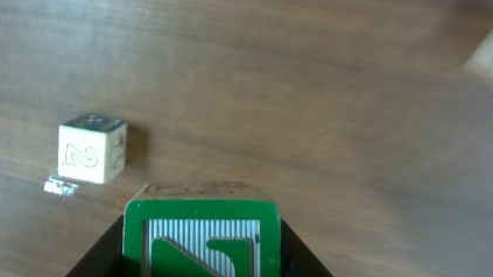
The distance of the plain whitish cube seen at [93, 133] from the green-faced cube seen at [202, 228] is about 14.2 cm.
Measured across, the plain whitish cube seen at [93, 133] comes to 3.7 cm.
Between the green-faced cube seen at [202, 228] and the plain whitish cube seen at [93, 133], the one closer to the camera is the green-faced cube.
